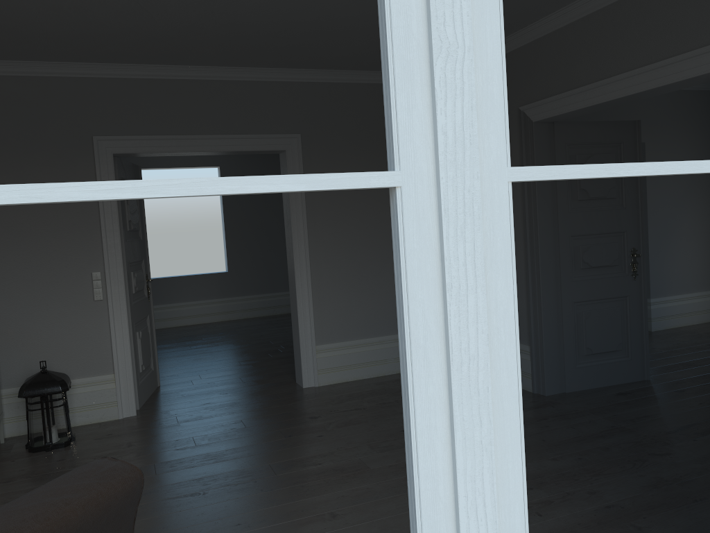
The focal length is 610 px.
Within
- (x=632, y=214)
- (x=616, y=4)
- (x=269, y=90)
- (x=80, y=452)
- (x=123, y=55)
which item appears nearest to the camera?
(x=616, y=4)

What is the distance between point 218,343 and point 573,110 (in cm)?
530

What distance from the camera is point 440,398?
0.72 m

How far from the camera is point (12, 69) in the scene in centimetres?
448

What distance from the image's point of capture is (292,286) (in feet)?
17.8

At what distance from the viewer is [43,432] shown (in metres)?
4.19

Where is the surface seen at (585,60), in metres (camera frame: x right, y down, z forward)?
(1.51, -1.32, 4.04)

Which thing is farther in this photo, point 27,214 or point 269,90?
point 269,90

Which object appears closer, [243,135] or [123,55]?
[123,55]

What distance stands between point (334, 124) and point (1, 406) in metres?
3.40

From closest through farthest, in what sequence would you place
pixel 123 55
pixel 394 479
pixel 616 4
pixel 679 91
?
1. pixel 394 479
2. pixel 616 4
3. pixel 123 55
4. pixel 679 91

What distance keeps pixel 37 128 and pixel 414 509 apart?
4.74 meters

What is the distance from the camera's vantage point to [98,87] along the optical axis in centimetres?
472

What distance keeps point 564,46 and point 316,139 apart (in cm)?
216

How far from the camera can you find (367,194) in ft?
18.2

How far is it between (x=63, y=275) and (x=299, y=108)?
7.66 feet

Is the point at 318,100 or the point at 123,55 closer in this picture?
the point at 123,55

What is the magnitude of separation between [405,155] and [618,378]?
4755mm

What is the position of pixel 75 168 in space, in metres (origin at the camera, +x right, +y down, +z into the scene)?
(-2.13, -0.71, 4.69)

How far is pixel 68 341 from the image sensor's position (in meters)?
4.71

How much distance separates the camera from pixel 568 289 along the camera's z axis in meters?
4.70

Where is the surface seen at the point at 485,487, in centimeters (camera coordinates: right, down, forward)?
(16, 27, 74)

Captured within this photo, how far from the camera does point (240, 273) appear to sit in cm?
985
